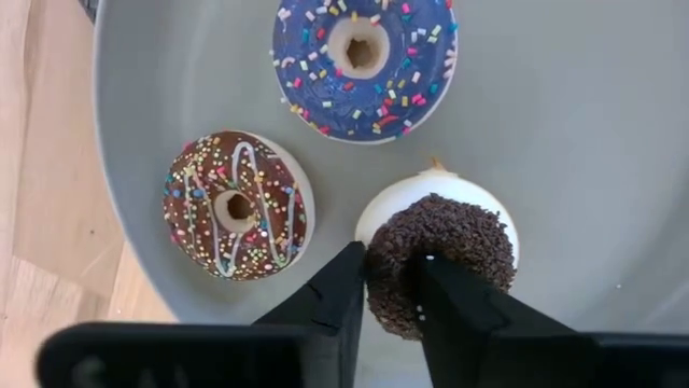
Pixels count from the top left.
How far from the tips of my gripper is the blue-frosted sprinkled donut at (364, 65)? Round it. Around 2 in
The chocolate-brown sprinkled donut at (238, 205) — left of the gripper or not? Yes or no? Yes
